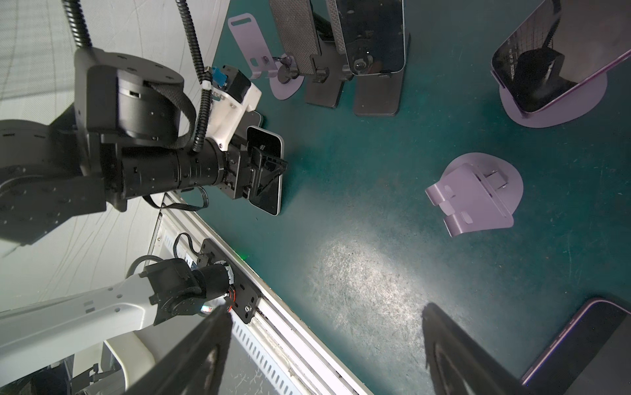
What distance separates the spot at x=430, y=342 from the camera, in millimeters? 86 millimeters
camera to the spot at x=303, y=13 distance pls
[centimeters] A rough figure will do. 27 centimeters
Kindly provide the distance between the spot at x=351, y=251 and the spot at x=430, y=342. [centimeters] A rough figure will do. 26 centimeters
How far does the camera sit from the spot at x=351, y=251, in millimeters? 343 millimeters
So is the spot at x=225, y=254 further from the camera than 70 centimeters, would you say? no
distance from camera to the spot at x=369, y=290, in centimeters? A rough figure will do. 33 centimeters
